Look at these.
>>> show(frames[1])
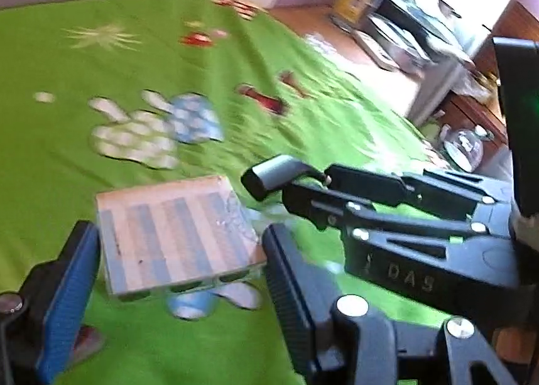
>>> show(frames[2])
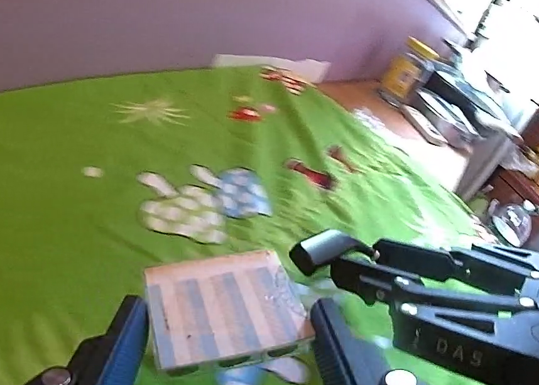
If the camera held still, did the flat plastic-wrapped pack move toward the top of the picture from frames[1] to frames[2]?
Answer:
No
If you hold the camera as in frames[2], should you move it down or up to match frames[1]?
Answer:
Down
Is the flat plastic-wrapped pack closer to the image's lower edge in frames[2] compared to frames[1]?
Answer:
Yes
